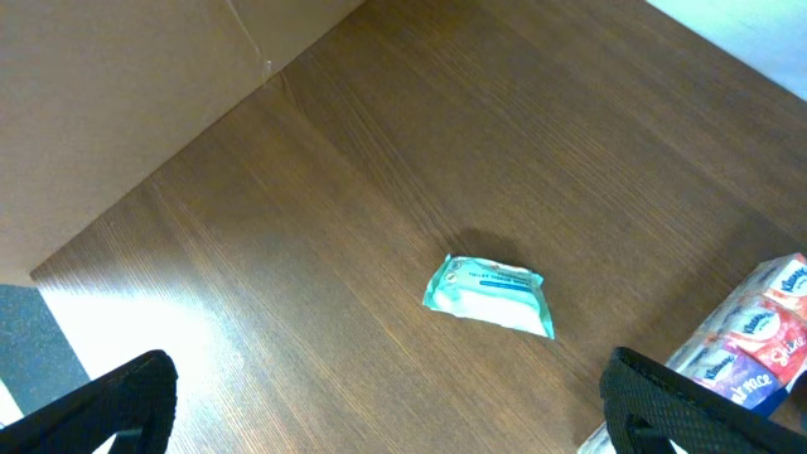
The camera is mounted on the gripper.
If the long Kleenex tissue pack at (740, 357) were pushed sideways toward the image's nearest edge, would it go left or right?
right
Which side of the long Kleenex tissue pack at (740, 357), left or right in the camera view, faces away from the teal wipes packet at (486, 290)?
right
To measure how far the teal wipes packet at (486, 290) is from the gripper, holding the tape's zero end at the teal wipes packet at (486, 290), which way would the tape run as seen from the camera, left or right?
left
